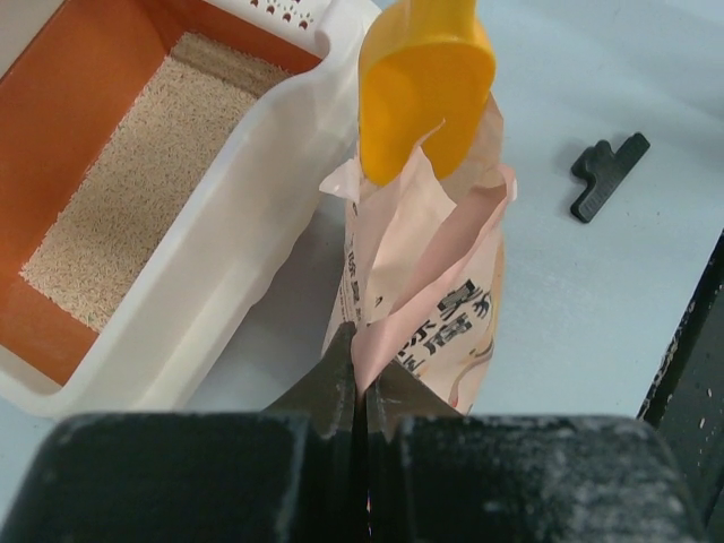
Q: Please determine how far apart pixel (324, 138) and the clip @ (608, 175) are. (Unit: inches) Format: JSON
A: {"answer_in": 10.6}
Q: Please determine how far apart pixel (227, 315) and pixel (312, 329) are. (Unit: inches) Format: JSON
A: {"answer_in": 4.5}
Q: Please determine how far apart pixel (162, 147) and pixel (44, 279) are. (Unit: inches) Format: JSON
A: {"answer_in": 6.8}
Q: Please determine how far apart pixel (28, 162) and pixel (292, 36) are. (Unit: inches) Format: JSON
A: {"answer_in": 10.4}
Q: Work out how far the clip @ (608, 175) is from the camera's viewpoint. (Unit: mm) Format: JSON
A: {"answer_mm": 406}
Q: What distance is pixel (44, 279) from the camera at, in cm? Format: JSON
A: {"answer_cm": 42.5}
